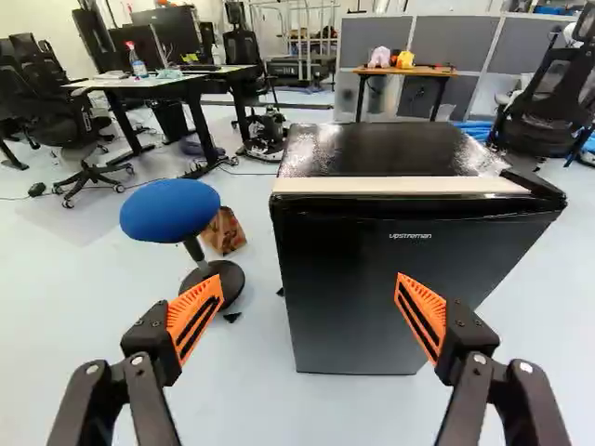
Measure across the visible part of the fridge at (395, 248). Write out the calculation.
Physical span ~ 45.2 cm
Edges: (277, 248), (529, 248)
Span in pixels = 529 - 277 = 252 px
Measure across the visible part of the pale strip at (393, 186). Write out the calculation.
Physical span ~ 41.8 cm
Edges: (273, 186), (521, 186)
Span in pixels = 521 - 273 = 248 px
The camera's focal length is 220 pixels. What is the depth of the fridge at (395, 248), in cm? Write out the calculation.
Distance from the camera = focal length * physical span / span in pixels = 220 * 45.2 / 252 = 39.5 cm
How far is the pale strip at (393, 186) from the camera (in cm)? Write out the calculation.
Distance from the camera = focal length * physical span / span in pixels = 220 * 41.8 / 248 = 37.1 cm
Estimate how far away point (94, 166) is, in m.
2.104
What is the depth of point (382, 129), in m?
0.585
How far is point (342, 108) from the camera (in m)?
3.138
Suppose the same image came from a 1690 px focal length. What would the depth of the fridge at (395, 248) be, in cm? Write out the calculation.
Distance from the camera = focal length * physical span / span in pixels = 1690 * 45.2 / 252 = 303.1 cm
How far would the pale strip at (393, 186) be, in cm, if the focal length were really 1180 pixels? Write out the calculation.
Distance from the camera = focal length * physical span / span in pixels = 1180 * 41.8 / 248 = 198.9 cm
